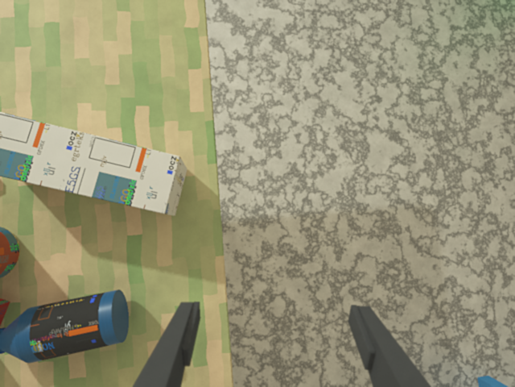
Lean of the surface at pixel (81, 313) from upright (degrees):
56
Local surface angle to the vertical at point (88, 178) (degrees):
90
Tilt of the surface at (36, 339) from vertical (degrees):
89
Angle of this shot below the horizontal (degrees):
81
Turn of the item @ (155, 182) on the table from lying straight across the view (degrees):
13
